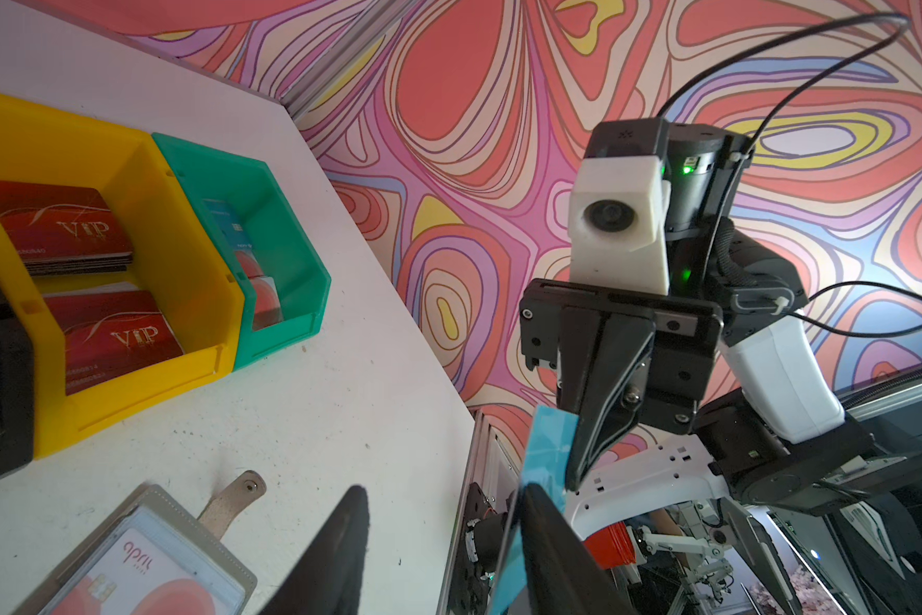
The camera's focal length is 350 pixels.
[INFO] measured fingertip distance to the yellow bin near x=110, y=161: 33.7 cm
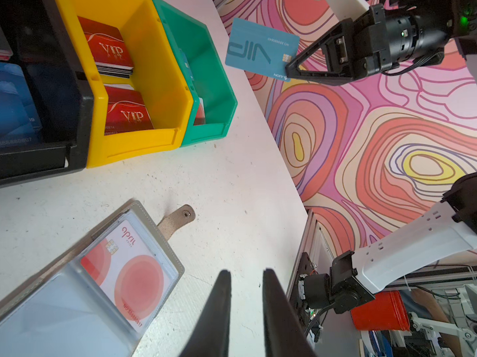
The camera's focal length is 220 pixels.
[INFO] measured fingertip distance to the light blue card: 25.8 cm
